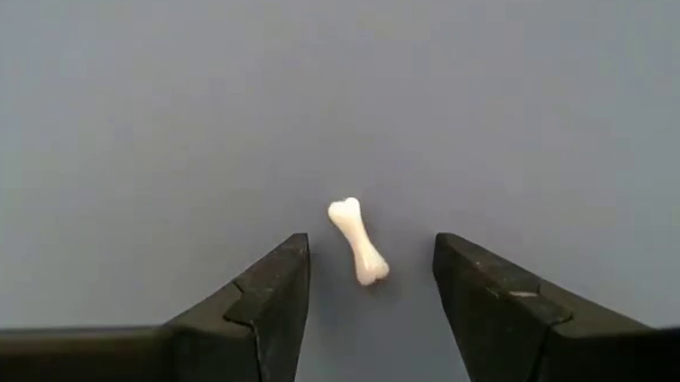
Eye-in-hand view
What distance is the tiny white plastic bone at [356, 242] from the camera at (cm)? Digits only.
11.2

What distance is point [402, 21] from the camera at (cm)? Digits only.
12.6

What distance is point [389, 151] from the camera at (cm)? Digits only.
11.9

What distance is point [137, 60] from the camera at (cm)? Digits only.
13.1

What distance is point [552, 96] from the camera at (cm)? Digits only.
11.8

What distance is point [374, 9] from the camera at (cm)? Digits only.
12.8

